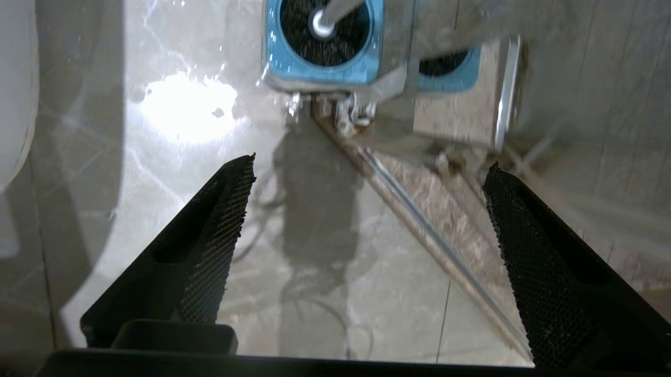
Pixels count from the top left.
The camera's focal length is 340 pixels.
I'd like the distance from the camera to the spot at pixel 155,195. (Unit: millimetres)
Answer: I'd estimate 454 millimetres.
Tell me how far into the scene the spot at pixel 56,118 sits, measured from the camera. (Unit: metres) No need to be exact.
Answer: I'd say 0.41 metres.
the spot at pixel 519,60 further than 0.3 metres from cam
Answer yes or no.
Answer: no
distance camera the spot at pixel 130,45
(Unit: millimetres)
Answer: Approximately 409 millimetres.
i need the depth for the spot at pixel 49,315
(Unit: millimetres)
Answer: About 456 millimetres from the camera.
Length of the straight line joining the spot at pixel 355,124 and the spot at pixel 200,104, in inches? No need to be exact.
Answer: It comes to 8 inches.
